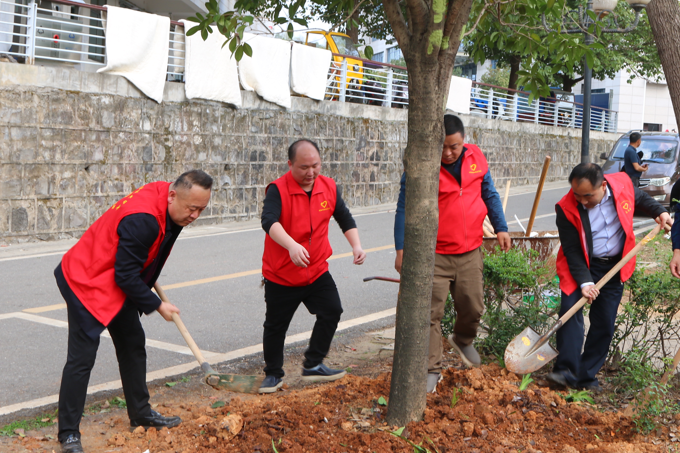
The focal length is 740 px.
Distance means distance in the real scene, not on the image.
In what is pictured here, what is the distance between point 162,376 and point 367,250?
6.27m

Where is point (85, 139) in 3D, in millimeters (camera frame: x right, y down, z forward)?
(-3870, -1337, 11446)

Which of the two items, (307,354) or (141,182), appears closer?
(307,354)

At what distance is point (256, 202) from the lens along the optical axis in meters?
14.6

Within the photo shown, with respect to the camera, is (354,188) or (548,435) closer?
(548,435)

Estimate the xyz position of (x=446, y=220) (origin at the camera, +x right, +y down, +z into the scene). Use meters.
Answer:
(0.69, -0.04, 4.72)

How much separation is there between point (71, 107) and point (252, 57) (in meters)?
3.69

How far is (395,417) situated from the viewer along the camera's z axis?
12.5 feet

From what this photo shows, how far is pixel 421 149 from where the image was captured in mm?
3618

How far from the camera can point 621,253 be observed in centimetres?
461

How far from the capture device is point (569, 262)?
15.2 ft

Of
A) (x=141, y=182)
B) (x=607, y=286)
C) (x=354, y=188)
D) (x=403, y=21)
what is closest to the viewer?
(x=403, y=21)

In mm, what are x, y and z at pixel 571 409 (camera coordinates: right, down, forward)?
(1311, 1035, 4141)

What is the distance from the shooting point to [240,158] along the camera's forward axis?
14116mm

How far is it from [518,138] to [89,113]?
16.2m

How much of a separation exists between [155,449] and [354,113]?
13.9 metres

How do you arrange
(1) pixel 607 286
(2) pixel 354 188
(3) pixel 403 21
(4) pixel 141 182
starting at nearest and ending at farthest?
1. (3) pixel 403 21
2. (1) pixel 607 286
3. (4) pixel 141 182
4. (2) pixel 354 188

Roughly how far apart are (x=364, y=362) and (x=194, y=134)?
849 cm

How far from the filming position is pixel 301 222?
4.82 meters

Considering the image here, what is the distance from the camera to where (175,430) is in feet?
13.1

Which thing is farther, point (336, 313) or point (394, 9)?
point (336, 313)

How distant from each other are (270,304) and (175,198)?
131 centimetres

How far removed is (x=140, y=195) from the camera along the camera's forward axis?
3.94 meters
